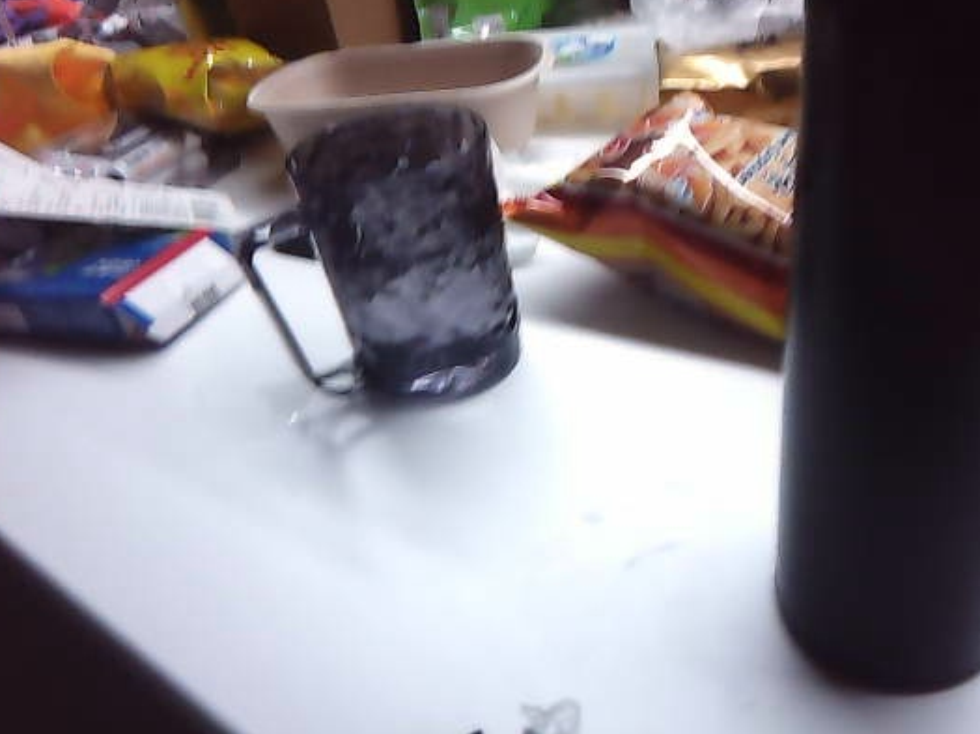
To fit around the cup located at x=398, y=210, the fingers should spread 95mm.
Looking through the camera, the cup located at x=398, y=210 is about 298mm away.
